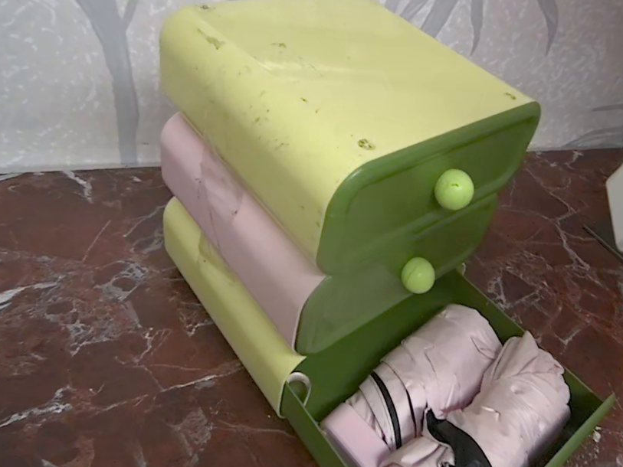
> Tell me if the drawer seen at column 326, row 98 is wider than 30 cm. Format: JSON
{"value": false}
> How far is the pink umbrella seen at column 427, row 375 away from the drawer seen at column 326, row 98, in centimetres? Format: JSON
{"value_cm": 20.7}
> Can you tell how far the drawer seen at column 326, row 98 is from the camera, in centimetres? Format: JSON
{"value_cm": 29.8}
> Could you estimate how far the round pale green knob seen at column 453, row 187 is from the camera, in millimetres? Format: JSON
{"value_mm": 311}
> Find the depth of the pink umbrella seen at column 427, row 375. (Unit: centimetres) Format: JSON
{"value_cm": 37.9}
